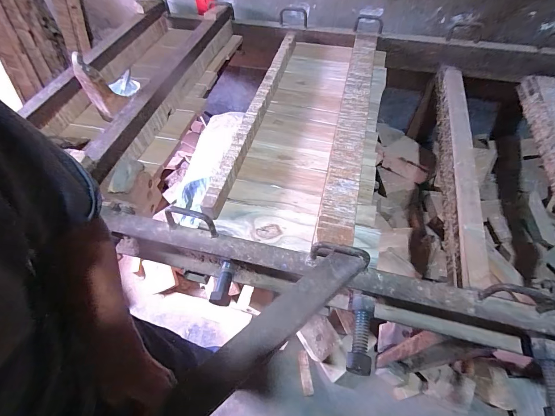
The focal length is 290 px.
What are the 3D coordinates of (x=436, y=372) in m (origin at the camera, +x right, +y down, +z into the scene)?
(0.570, 0.590, 1.040)

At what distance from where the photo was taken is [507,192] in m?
1.380

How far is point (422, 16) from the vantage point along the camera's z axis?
1.181 m

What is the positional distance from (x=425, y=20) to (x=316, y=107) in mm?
646

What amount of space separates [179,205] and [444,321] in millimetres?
1155

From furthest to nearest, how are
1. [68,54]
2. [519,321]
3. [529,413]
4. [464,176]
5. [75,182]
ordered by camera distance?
[68,54] → [529,413] → [464,176] → [519,321] → [75,182]

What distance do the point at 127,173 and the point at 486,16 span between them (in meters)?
1.432

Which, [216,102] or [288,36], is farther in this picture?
[216,102]

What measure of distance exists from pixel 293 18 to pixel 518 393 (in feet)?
5.672

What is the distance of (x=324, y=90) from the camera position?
3.515ft

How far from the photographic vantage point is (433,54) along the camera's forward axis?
1.216m

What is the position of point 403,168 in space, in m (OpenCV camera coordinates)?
(0.612, -0.191, 1.408)

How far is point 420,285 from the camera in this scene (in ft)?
1.858

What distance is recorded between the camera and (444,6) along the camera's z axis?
1127 millimetres

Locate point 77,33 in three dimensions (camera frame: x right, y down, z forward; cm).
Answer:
(-108.4, -94.5, 157.4)

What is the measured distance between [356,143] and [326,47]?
70.4 centimetres

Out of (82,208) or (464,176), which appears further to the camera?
(464,176)

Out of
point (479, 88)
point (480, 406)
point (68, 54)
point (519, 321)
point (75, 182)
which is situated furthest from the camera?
point (68, 54)

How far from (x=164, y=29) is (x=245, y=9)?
0.404 metres

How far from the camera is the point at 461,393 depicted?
100.8 cm

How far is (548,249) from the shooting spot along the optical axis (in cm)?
125.4

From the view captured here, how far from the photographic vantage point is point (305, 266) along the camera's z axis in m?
0.593

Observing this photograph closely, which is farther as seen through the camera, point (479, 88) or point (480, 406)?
point (479, 88)
